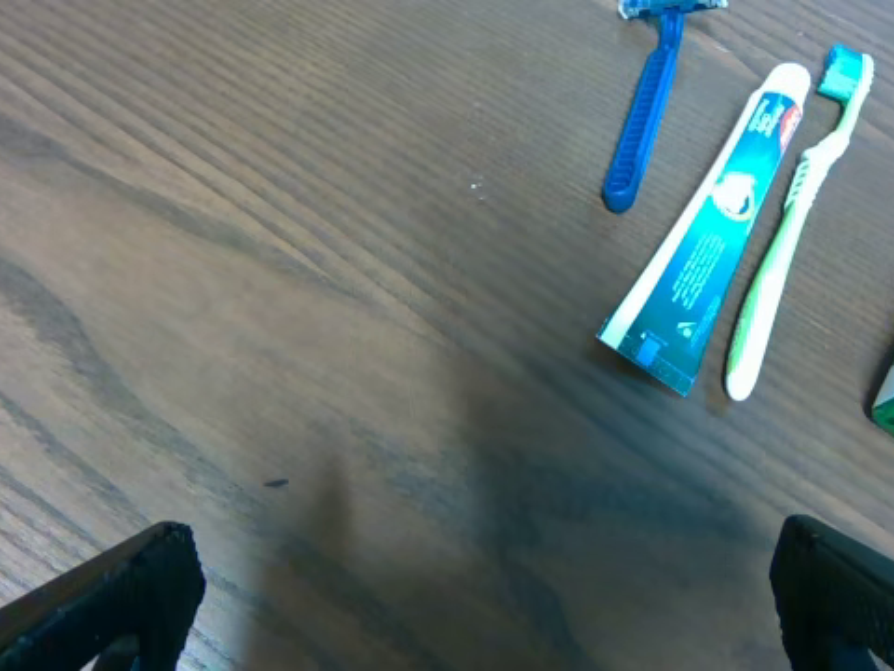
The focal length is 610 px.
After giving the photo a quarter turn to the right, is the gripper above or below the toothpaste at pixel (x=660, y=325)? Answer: above
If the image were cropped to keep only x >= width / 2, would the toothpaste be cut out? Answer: no
